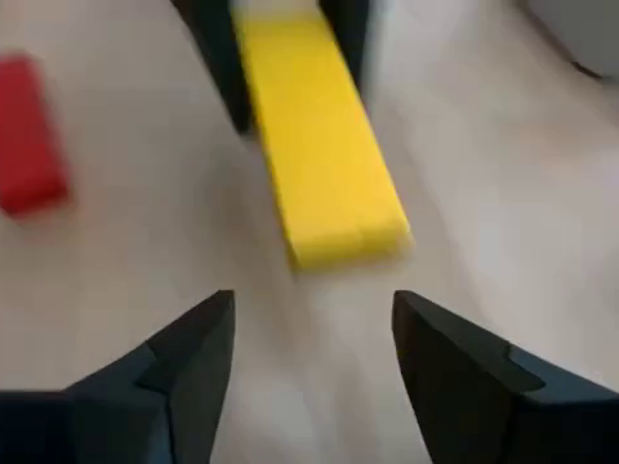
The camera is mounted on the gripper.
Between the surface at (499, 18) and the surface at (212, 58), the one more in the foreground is the surface at (212, 58).
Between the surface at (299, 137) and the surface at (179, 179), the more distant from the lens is the surface at (179, 179).
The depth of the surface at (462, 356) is 74 mm.
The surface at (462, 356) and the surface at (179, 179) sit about 128 mm from each other.
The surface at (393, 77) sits 211 mm from the camera.
